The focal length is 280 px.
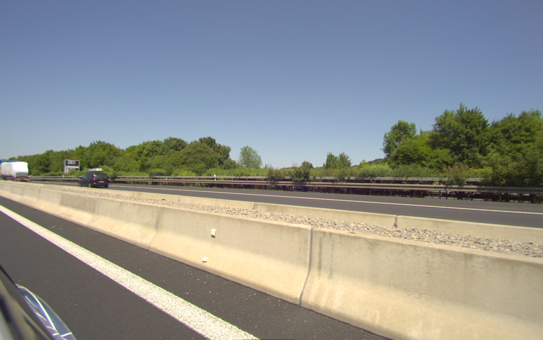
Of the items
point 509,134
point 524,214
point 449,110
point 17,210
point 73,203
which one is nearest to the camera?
point 73,203

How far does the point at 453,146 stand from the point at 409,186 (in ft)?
83.5

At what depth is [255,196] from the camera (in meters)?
18.0

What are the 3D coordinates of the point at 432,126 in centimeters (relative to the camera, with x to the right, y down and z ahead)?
(2335, -580, 3980)

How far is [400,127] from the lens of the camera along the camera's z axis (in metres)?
49.0

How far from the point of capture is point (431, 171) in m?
16.6

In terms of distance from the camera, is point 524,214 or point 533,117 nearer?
point 524,214

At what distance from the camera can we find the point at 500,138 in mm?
34516

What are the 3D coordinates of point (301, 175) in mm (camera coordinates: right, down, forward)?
(2578, 476, 21617)

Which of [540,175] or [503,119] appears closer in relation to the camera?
[540,175]

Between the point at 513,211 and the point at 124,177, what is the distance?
44515 millimetres

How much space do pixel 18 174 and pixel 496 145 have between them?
79.9 m

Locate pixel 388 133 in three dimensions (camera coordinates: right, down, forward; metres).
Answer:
(21.50, -6.10, 50.10)

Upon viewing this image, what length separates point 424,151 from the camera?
125ft

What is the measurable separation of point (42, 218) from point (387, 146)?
4934cm

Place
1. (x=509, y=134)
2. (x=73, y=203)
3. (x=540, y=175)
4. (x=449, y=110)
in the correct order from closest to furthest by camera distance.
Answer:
1. (x=73, y=203)
2. (x=540, y=175)
3. (x=509, y=134)
4. (x=449, y=110)

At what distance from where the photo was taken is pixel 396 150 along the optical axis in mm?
48316

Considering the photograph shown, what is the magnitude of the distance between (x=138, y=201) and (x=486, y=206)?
45.6 feet

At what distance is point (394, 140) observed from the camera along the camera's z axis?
48.6 m

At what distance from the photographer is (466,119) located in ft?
119

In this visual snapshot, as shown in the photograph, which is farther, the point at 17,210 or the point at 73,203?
the point at 17,210

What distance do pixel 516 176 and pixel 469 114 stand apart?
27127 mm

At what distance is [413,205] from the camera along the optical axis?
1253 cm
